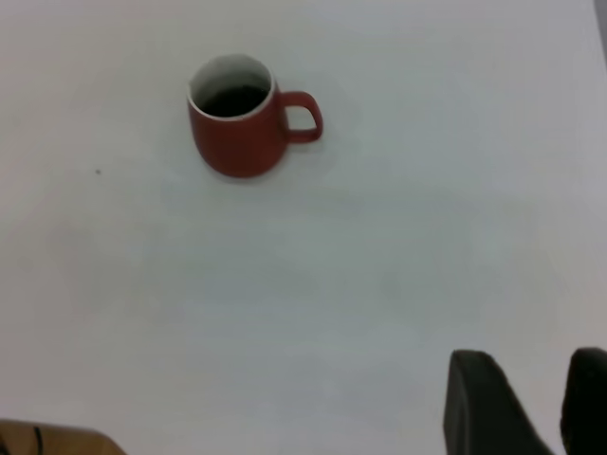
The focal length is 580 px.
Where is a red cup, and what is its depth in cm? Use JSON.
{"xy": [237, 132], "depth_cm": 50.6}
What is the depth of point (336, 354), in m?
0.482
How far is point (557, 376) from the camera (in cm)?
46.7
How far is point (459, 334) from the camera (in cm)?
48.7
